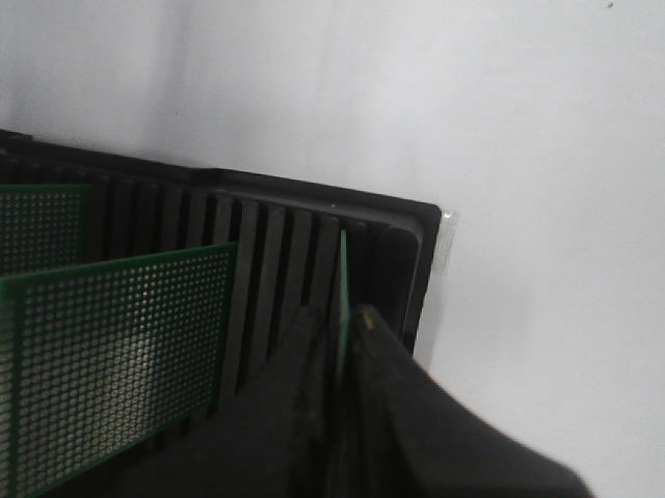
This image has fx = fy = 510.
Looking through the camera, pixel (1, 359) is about 12 centimeters away.
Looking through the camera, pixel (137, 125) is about 22 centimeters away.
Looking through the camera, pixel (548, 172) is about 19 centimeters away.
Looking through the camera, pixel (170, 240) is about 18 centimeters away.
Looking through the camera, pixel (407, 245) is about 17 centimeters away.
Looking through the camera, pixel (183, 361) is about 17 centimeters away.
